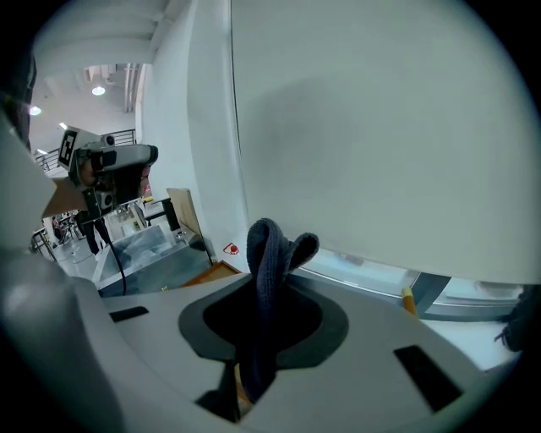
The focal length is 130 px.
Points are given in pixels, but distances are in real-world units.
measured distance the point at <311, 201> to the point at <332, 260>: 60.6cm
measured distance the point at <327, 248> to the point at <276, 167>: 35.4cm
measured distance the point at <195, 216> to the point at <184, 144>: 32.0cm
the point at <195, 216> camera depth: 54.3cm
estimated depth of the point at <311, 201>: 42.0cm
